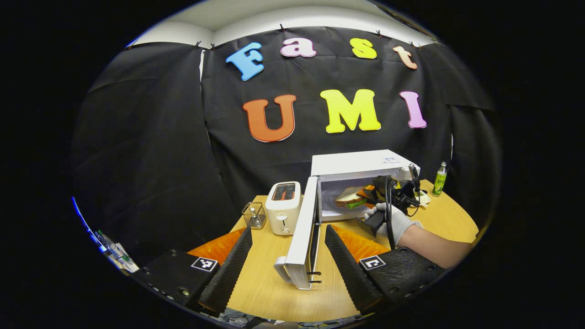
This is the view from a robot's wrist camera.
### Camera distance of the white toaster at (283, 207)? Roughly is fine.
Approx. 44cm.

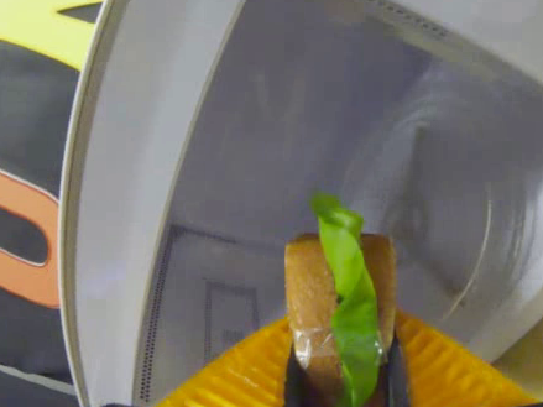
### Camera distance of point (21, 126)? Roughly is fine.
Approx. 50cm.

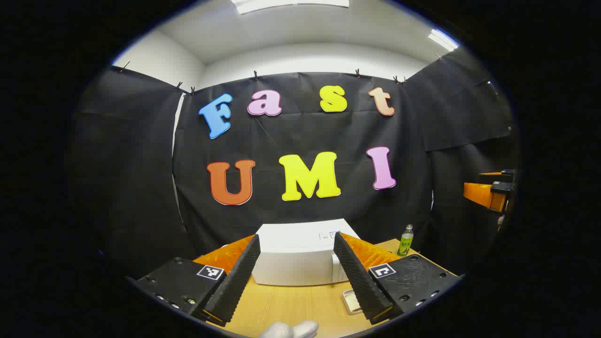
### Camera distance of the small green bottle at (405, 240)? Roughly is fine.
Approx. 46cm.

